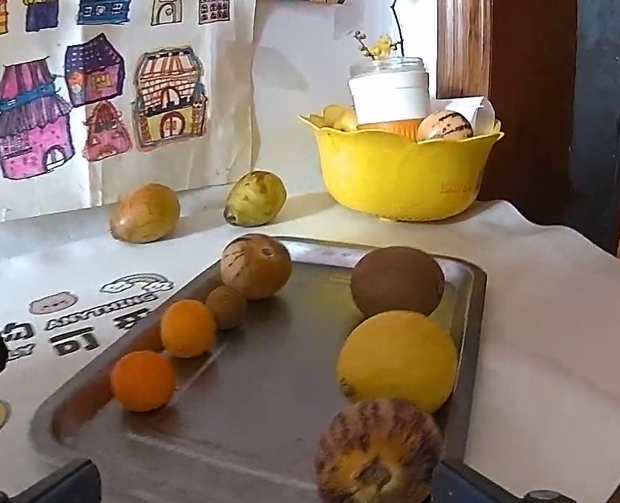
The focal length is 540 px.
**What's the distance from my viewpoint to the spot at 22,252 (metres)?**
0.48

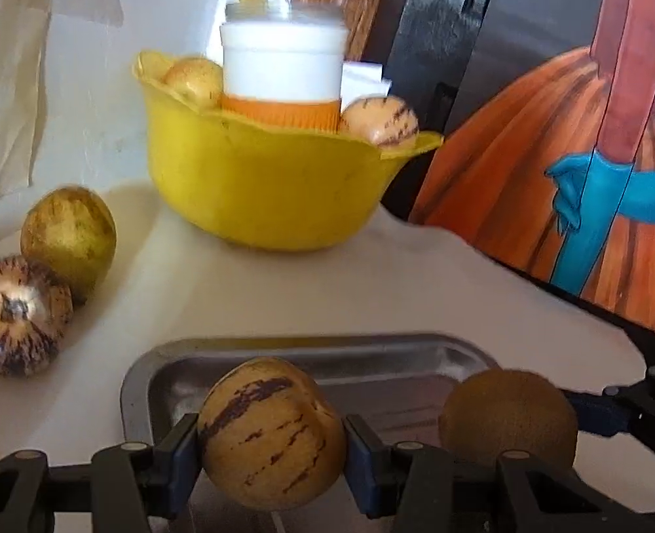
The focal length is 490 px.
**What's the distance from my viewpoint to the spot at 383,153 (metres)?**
0.27

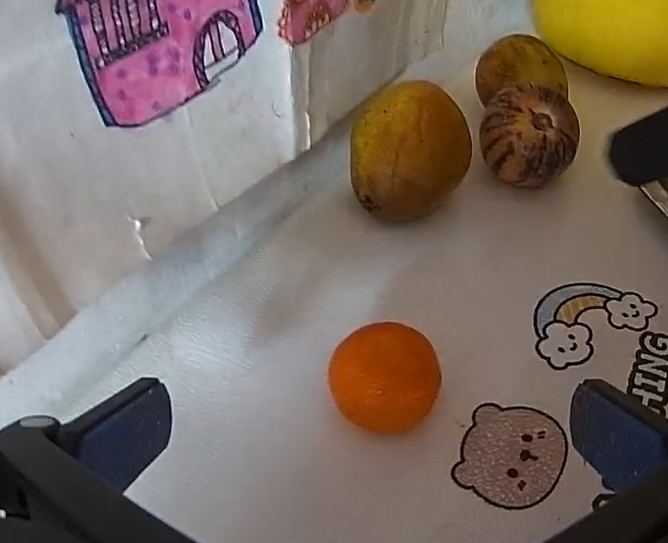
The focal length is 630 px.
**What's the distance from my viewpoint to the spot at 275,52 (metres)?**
0.22

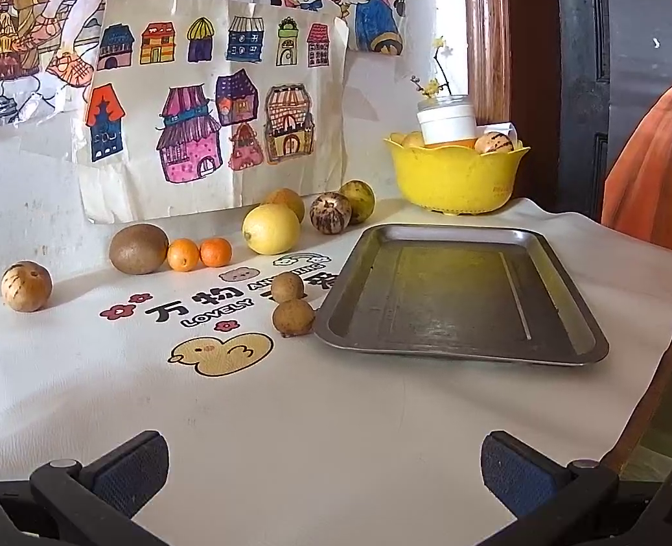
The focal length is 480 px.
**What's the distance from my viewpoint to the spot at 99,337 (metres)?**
0.35

